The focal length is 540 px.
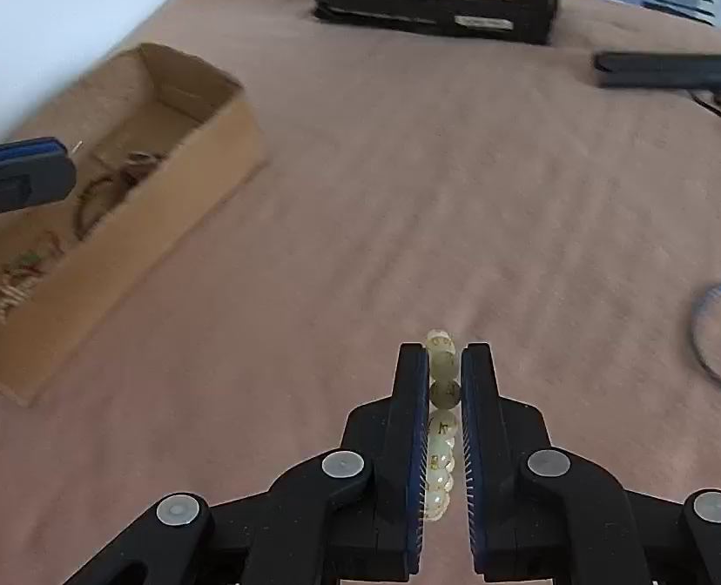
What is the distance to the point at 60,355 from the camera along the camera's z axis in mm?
298

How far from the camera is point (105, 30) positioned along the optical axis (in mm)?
521

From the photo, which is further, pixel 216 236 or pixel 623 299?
pixel 216 236

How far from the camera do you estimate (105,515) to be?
245mm

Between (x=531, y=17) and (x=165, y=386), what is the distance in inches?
14.95

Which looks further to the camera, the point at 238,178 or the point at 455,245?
the point at 238,178

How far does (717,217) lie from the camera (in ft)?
0.891

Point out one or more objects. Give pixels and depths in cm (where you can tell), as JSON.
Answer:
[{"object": "cream bead bracelet", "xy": [442, 453]}, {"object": "pink blanket", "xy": [455, 209], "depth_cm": 31.3}]

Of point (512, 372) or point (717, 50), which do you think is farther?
point (717, 50)

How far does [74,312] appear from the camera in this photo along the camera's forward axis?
11.44 inches

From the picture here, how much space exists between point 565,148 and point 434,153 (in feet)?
0.287

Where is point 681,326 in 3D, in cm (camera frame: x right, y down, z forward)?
(16.2, 2.2, 24.0)

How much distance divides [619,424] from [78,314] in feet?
0.986

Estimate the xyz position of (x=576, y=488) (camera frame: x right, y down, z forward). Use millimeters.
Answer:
(32, 31, 73)

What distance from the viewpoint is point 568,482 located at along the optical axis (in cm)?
7.5

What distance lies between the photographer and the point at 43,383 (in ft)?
0.967

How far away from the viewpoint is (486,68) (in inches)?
15.33
